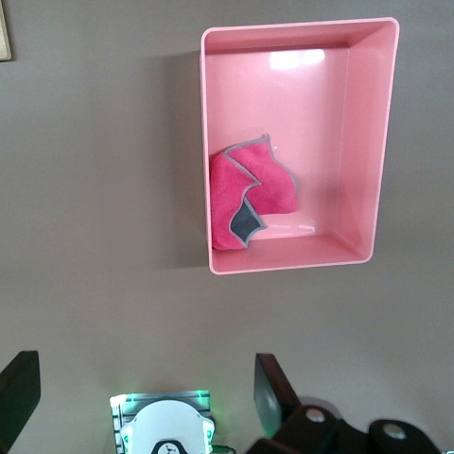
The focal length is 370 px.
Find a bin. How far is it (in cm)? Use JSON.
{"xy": [324, 104], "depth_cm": 55.9}
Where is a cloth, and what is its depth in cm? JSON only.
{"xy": [253, 195], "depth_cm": 57.3}
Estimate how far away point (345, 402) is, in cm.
74.8
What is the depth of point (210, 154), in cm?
57.6
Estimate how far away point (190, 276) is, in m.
0.640
